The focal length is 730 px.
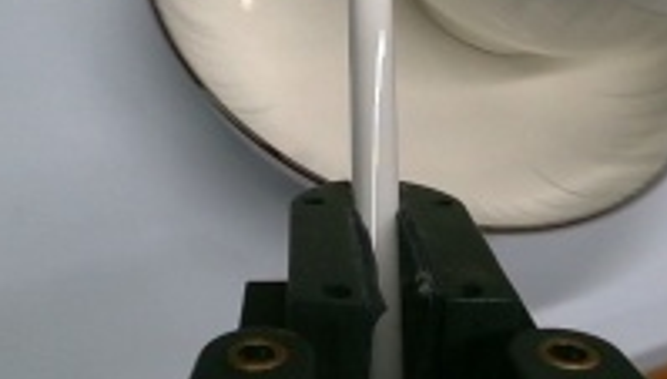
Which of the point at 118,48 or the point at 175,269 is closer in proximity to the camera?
the point at 175,269

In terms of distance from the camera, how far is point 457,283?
80 millimetres

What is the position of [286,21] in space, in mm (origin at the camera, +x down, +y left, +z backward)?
(-52, 15, -233)

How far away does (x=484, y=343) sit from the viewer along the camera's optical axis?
7.7 centimetres

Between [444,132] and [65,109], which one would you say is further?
[444,132]

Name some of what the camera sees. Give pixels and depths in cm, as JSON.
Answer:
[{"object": "chopstick", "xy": [370, 45], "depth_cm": 10.4}]

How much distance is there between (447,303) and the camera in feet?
0.251

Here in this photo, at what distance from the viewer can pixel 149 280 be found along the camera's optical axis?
0.181 metres

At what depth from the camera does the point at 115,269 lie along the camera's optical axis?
180 mm

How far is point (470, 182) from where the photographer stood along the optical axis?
0.719 ft

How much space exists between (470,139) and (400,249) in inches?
5.42

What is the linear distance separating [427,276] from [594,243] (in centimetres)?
15.6

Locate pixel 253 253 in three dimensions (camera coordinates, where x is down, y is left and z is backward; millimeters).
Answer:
(17, 21, -192)

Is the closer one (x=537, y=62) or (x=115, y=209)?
(x=115, y=209)

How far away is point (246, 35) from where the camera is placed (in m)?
0.225

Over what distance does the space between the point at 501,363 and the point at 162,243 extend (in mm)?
129

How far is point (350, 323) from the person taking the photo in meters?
0.077

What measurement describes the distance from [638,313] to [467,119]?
0.078m
